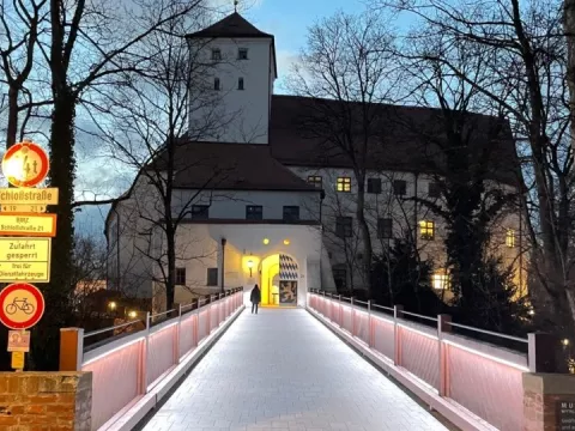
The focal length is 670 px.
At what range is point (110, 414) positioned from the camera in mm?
7436

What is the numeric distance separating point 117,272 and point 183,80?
78.5 ft

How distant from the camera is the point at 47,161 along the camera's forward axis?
278 inches

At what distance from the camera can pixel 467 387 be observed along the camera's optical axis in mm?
7810

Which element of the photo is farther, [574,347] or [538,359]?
[574,347]

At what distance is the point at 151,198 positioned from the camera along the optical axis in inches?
2013

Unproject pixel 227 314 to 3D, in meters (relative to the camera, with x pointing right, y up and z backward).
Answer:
(-2.36, -3.87, -26.14)

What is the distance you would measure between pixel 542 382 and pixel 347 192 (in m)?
52.8

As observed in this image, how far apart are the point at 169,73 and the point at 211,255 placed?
27.7 metres

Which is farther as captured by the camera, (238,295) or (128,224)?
(128,224)

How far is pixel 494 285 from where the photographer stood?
2858cm

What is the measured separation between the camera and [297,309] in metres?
39.4

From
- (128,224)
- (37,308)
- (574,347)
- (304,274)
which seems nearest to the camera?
(37,308)

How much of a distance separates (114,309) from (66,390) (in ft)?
91.5

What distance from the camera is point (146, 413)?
8656 mm

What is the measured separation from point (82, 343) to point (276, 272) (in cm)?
4181

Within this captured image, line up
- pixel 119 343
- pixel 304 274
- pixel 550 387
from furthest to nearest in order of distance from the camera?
pixel 304 274
pixel 119 343
pixel 550 387

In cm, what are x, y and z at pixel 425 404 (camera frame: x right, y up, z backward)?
(195, -266, -938)

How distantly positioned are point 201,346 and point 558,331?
10063mm

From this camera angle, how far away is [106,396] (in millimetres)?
7146

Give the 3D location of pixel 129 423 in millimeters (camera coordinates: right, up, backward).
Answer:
(-1793, -2366, -7621)

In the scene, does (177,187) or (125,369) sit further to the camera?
(177,187)

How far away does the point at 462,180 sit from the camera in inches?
844
